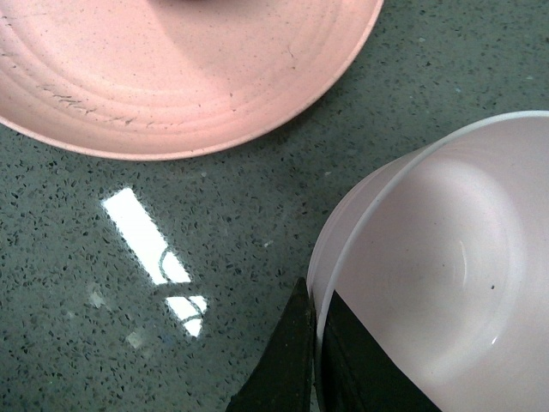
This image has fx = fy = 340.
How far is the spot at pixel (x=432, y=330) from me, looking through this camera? 146 millimeters
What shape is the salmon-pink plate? Round
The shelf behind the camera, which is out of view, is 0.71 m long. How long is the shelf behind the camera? The shelf behind the camera is 0.71 m long.
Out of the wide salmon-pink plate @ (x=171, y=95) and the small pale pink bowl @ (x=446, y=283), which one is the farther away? The wide salmon-pink plate
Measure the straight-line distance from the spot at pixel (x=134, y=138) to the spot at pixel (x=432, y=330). 157 millimeters
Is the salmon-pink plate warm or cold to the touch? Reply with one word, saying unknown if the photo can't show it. Unknown
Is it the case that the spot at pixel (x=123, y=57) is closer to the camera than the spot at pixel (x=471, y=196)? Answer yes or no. No
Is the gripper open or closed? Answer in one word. Closed
